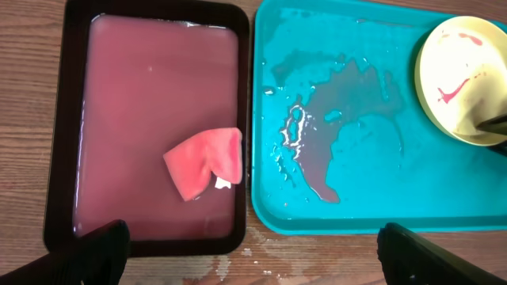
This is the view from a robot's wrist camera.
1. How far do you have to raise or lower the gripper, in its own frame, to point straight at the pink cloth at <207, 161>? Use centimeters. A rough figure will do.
down 6 centimeters
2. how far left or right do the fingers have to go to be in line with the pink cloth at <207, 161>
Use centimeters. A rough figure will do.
left 5 centimeters
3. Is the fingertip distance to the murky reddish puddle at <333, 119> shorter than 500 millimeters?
yes
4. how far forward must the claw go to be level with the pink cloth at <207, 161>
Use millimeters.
160 millimeters
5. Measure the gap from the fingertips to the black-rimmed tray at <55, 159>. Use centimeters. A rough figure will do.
25 centimeters
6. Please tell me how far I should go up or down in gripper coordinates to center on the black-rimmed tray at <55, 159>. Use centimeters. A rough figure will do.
down 5 centimeters
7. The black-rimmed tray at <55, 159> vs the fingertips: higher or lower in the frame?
higher
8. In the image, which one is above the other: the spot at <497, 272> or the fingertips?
the fingertips
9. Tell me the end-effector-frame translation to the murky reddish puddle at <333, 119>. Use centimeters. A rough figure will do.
right 10 centimeters / down 5 centimeters / forward 24 centimeters
